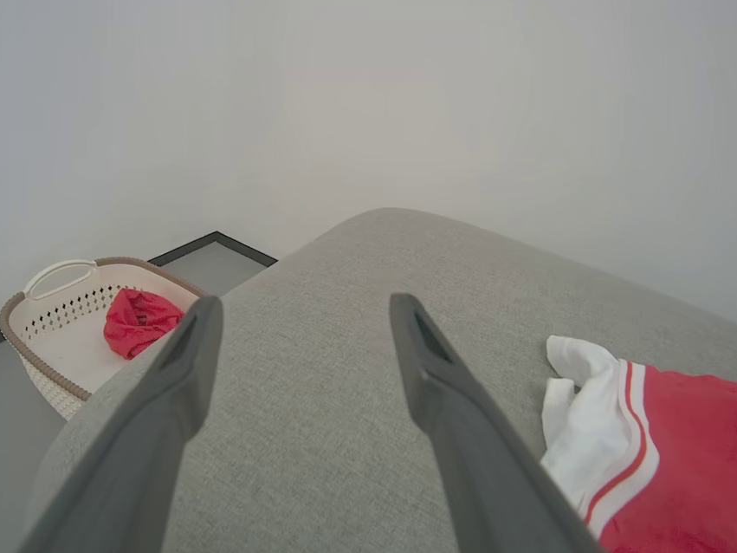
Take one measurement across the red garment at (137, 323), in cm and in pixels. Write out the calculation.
True size ≈ 11.6 cm
Edge pixels: (117, 354), (157, 295)
Apparent size = √((157 − 117)² + (354 − 295)²) = 71 px
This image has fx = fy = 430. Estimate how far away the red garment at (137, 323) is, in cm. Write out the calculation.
Distance = focal length × true size ÷ apparent size = 430 × 11.6 ÷ 71 = 70.3 cm
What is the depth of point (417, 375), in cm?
8.1
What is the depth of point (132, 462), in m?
0.065
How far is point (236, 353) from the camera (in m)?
0.308
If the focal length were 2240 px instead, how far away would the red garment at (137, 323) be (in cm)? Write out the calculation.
Distance = focal length × true size ÷ apparent size = 2240 × 11.6 ÷ 71 = 366.0 cm
